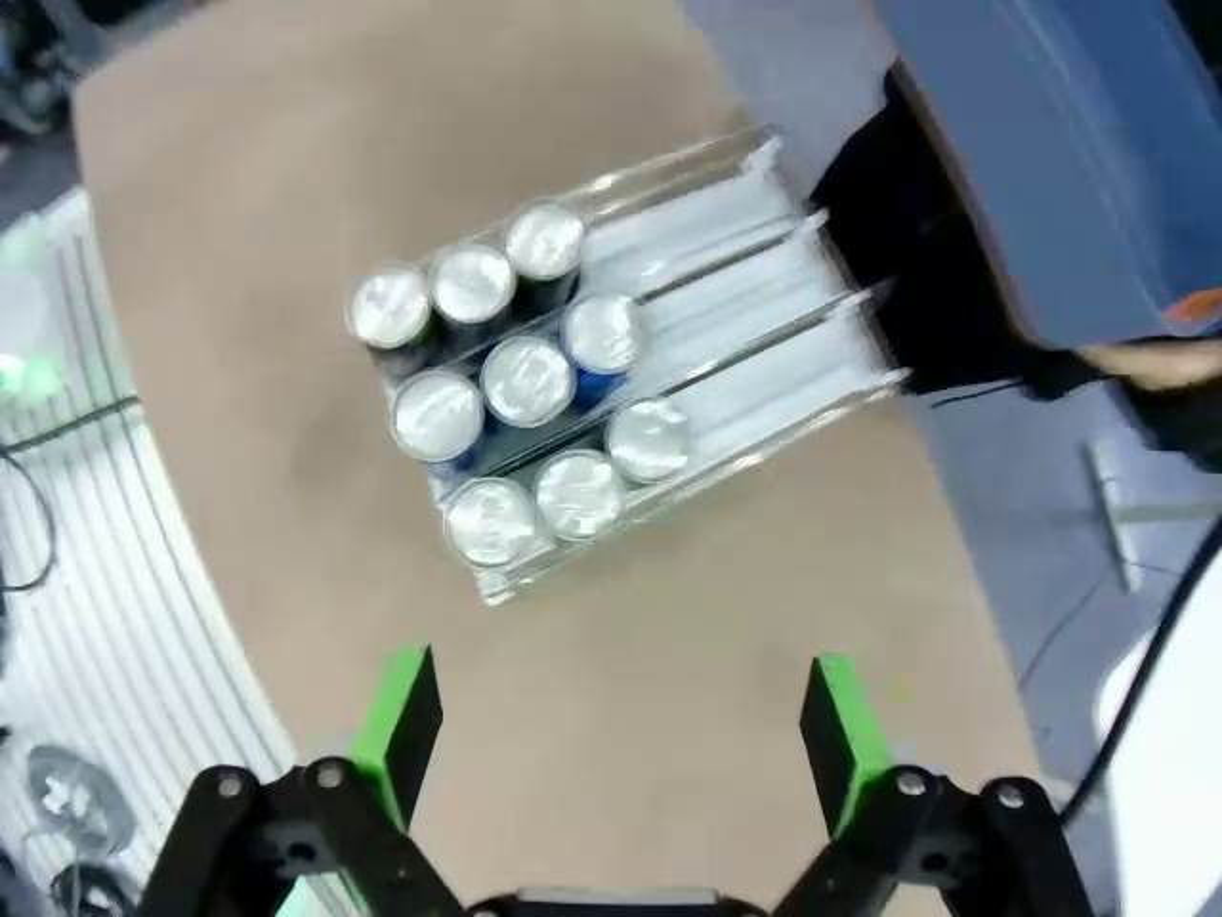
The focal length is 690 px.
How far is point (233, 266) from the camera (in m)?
0.497
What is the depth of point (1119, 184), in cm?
33.4
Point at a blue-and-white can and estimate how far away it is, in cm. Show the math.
Location: (600, 329)
Endpoints: (567, 353), (644, 342)
Size in the image = √((644 - 567)² + (353 - 342)²) = 78 px
Actual size ≈ 4.6 cm
Distance from the camera = focal length · actual size / size in the image = 690 · 4.6 / 78 = 40.7 cm
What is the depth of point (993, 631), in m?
0.580
